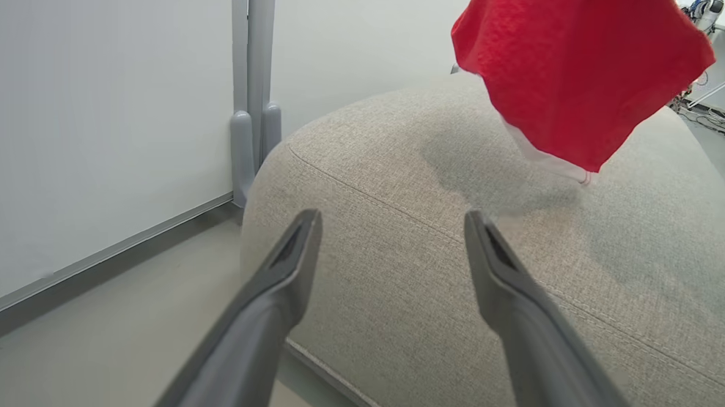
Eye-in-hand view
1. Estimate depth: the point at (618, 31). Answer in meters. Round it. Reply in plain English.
Maybe 0.23 m.
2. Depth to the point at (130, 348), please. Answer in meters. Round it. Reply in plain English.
0.49 m or so.
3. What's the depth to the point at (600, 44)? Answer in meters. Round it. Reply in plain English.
Close to 0.24 m.
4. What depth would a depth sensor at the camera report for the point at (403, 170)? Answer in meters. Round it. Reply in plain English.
Roughly 0.33 m.
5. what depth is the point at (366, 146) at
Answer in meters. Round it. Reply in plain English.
Around 0.35 m.
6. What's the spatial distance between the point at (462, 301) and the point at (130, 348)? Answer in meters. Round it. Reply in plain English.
I'd say 0.46 m.
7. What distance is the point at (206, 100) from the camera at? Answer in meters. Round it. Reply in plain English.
0.56 m, roughly.
